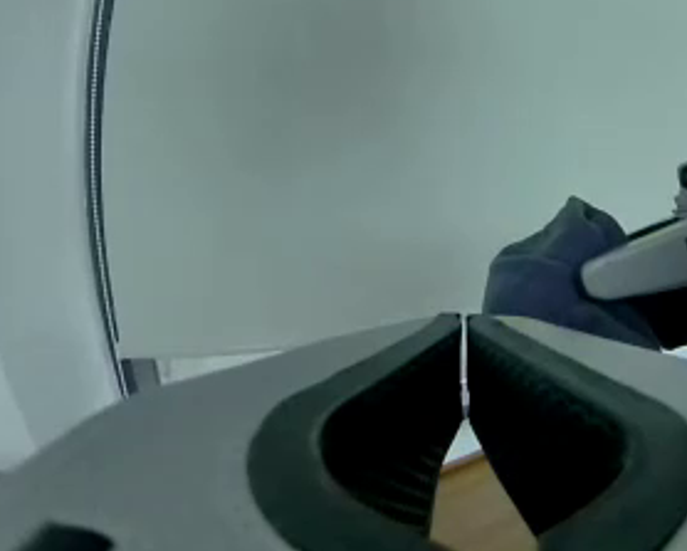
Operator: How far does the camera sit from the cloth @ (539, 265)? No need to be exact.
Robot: Looks like 7 in.
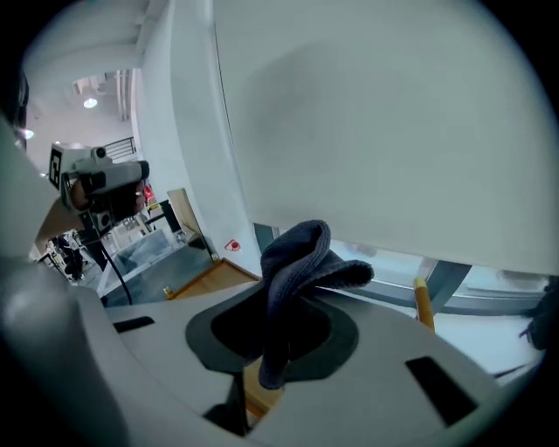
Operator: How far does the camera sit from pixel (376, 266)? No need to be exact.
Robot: Looks like 23 in.
